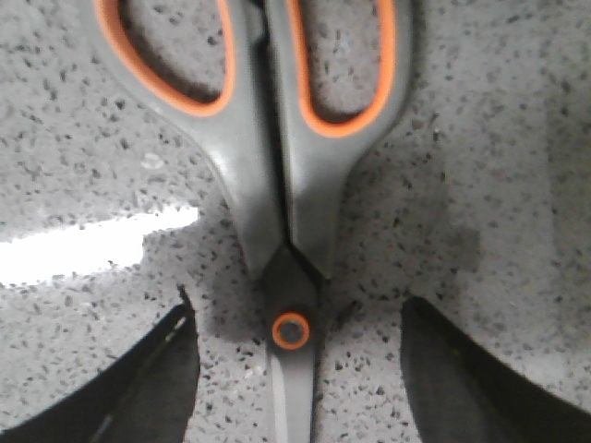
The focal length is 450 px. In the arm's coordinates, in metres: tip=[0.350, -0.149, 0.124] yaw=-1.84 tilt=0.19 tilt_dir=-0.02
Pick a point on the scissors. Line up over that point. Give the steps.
Scissors: at (282, 197)
Going straight down, the gripper lands at: (302, 319)
Error right in the picture ≈ -0.004 m
Error up in the picture ≈ 0.035 m
Picture right, in the arm's axes = (cos(yaw), sin(yaw)) = (cos(-1.84), sin(-1.84)) = (-0.266, -0.964)
Picture up, in the arm's axes = (-sin(yaw), cos(yaw)) = (0.964, -0.266)
Move = error right × picture right + error up × picture up = -0.004 × (-0.266, -0.964) + 0.035 × (0.964, -0.266) = (0.035, -0.005) m
Target = tip + move = (0.350, -0.149) + (0.035, -0.005) = (0.385, -0.154) m
Distance to move = √(0.035² + (-0.005)²) = 0.035 m
Lined up to begin with (within 0.02 m)? 0.035 ≥ 0.02, so no
